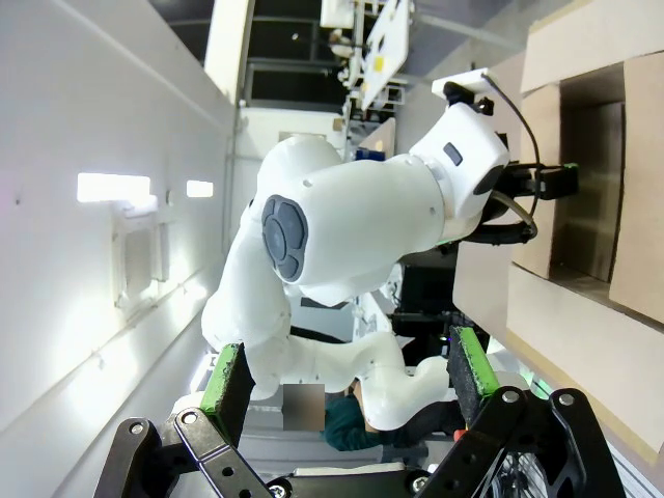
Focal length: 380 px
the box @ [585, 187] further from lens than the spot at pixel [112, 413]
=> no
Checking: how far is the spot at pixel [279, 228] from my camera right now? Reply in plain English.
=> 279mm, roughly.
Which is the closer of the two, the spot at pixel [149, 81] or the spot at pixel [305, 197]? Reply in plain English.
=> The spot at pixel [305, 197], it seems.
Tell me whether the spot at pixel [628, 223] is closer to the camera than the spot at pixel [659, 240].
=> no
